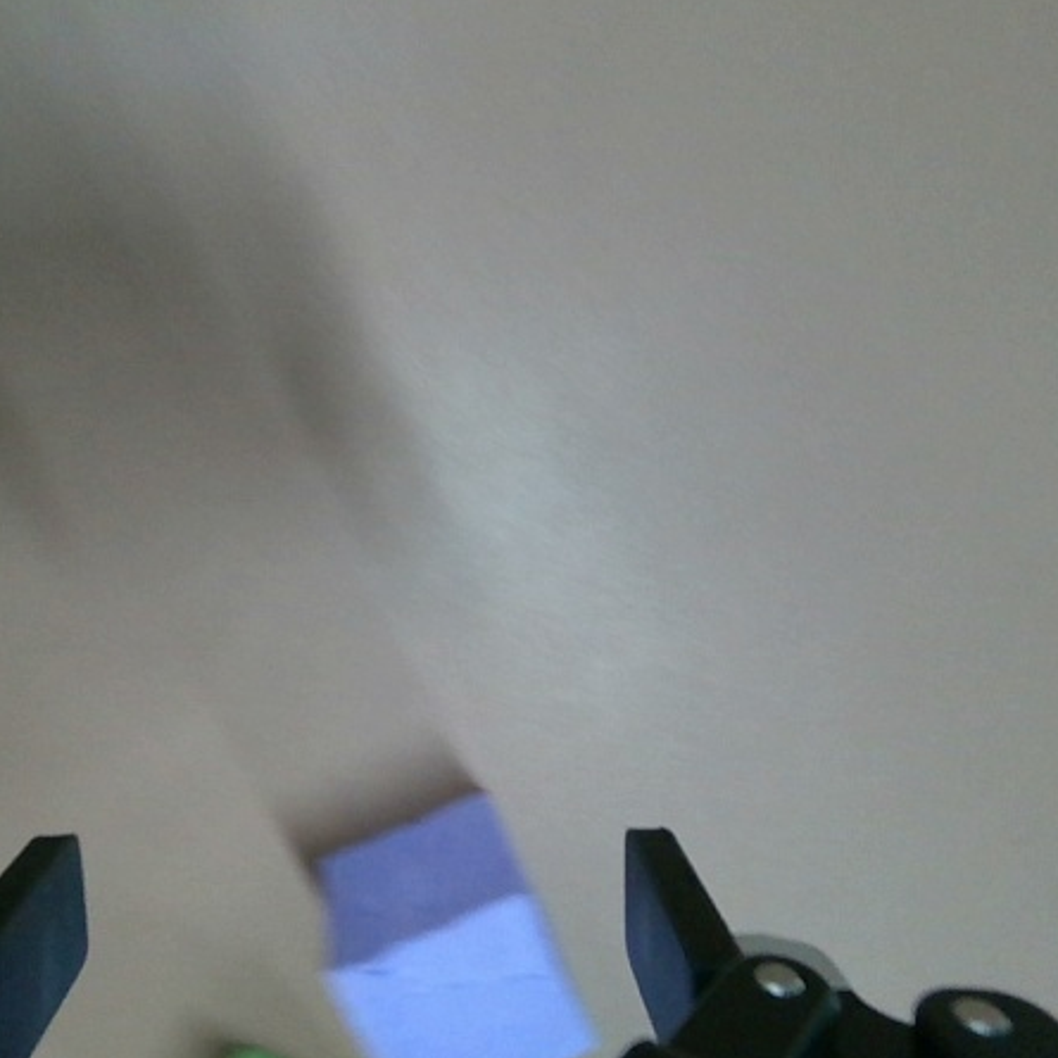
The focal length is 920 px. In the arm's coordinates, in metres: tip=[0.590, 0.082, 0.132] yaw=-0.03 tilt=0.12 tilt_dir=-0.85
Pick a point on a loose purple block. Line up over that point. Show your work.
Loose purple block: at (448, 945)
Where the gripper would land: (344, 610)
Offset right in the picture ≈ 0.025 m
Offset up in the picture ≈ -0.079 m
Picture right, in the arm's axes = (cos(yaw), sin(yaw)) = (cos(-0.03), sin(-0.03)) = (1.000, -0.030)
Picture up, in the arm's axes = (-sin(yaw), cos(yaw)) = (0.030, 1.000)
Move = offset right × picture right + offset up × picture up = 0.025 × (1.000, -0.030) + (-0.079) × (0.030, 1.000) = (0.023, -0.080) m
New position = tip + move = (0.590, 0.082) + (0.023, -0.080) = (0.613, 0.002) m
Distance to move = √(0.023² + (-0.080)²) = 0.083 m
Already lined up (within 0.02 m)? 0.083 ≥ 0.02, so no
